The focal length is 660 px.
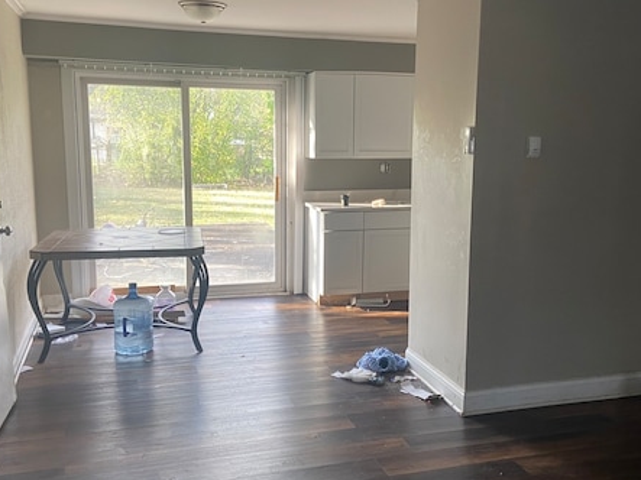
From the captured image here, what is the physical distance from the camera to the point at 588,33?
3.26m

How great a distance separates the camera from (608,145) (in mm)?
3371

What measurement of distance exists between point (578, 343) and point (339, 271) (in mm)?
2485

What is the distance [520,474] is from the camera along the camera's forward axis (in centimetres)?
281

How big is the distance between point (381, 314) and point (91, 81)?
117 inches

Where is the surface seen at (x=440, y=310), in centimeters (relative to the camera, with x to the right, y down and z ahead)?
(67, 39, 366)

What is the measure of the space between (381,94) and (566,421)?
3340 millimetres

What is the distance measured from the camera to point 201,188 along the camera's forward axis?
578 cm

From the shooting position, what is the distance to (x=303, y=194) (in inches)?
236

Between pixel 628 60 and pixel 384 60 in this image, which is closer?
pixel 628 60

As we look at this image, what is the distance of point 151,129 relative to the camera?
560 cm

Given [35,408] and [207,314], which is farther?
[207,314]

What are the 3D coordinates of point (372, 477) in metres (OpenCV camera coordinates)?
(0.22, 1.01, 2.80)

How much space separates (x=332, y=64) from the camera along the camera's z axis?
222 inches

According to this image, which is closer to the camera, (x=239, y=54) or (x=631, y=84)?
(x=631, y=84)

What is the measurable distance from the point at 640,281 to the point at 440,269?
109cm

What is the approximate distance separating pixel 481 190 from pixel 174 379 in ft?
6.82

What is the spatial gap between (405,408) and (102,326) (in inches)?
91.7

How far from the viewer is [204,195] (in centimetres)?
580

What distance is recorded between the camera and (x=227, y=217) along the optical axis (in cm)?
591

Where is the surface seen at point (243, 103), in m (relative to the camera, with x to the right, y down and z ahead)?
(-0.66, -1.18, 5.80)
